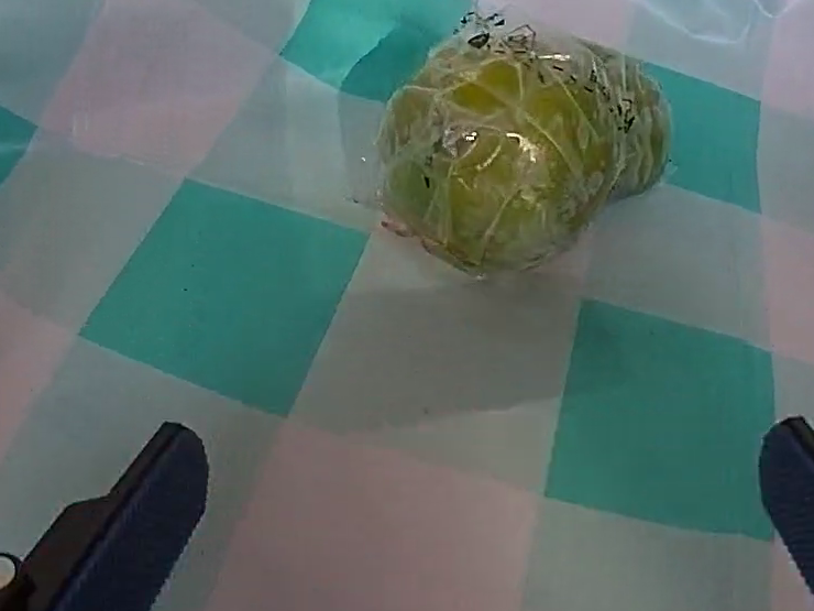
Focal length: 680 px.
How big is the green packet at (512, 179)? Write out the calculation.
Real size ≈ 6.1 cm
Opposite edges: (484, 272), (557, 34)
Size in the image = sqrt((557 - 484)^2 + (272 - 34)^2) = 249 px
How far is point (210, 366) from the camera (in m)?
0.14
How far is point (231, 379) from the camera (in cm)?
14.2
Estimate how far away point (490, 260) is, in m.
0.17
